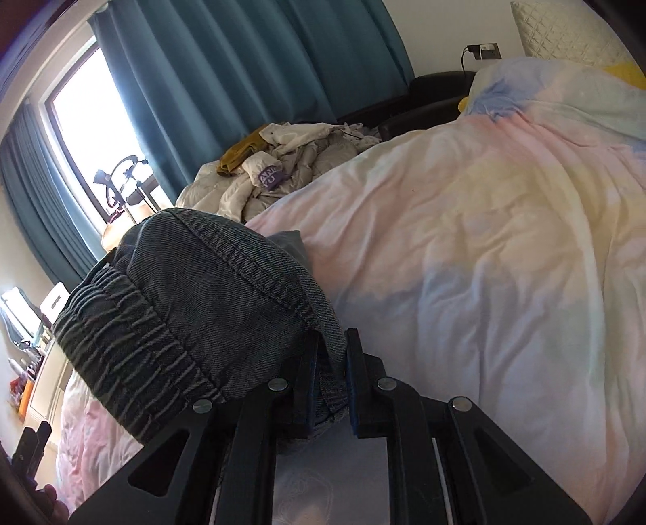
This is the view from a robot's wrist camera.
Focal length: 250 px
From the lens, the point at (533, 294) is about 0.183 meters away.
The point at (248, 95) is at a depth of 1.062 meters.
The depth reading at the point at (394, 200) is 0.359 meters.
